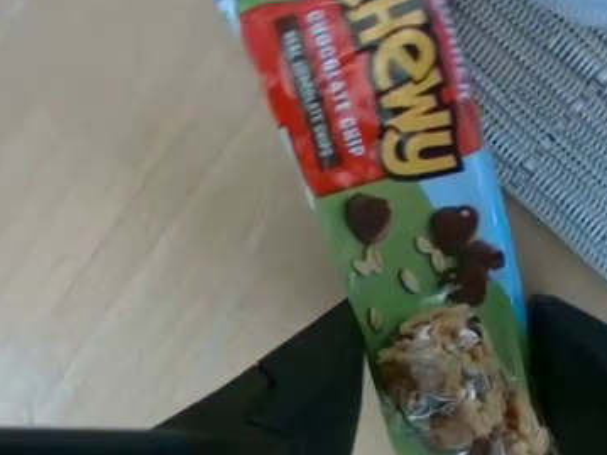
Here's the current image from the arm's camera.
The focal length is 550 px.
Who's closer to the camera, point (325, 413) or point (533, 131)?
point (325, 413)

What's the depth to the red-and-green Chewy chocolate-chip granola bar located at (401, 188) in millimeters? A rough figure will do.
87

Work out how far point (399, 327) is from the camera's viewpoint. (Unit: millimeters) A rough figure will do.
90

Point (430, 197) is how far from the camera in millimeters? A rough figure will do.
86

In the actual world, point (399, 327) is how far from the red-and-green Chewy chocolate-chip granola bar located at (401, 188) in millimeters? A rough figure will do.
23

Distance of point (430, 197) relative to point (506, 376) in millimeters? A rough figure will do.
33

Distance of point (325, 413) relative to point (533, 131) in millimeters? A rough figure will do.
62

